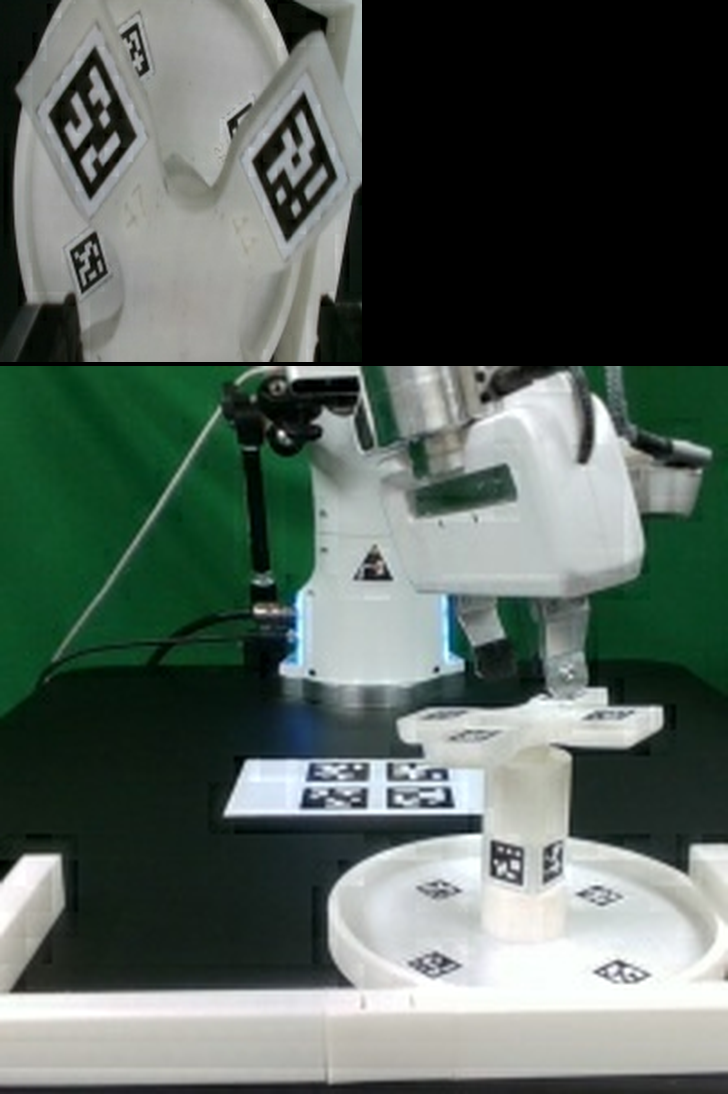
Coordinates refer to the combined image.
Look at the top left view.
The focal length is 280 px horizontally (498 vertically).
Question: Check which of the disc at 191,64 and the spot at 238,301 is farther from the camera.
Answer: disc at 191,64

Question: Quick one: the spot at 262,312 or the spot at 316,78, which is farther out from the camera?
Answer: spot at 262,312

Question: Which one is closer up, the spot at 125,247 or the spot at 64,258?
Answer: spot at 125,247

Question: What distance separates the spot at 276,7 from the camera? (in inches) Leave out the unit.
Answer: 8.3

